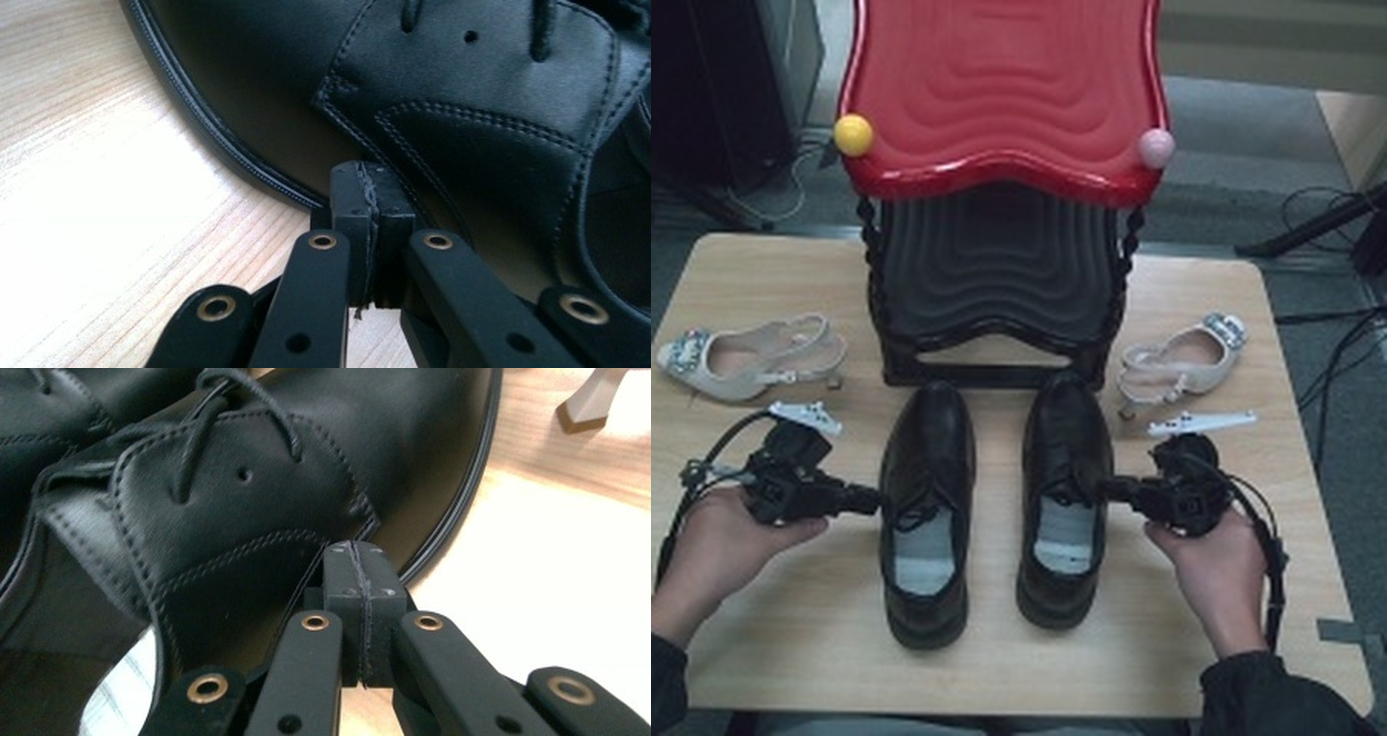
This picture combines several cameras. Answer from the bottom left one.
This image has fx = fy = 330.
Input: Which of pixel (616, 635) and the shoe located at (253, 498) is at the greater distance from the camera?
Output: Pixel (616, 635).
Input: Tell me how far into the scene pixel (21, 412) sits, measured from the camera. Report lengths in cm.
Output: About 14.3 centimeters.
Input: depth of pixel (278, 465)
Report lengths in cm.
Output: About 8.7 centimeters.
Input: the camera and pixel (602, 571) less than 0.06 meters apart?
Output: No.
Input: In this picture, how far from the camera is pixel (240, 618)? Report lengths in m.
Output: About 0.085 meters.
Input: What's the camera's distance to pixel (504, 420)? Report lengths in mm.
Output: About 163 millimeters.
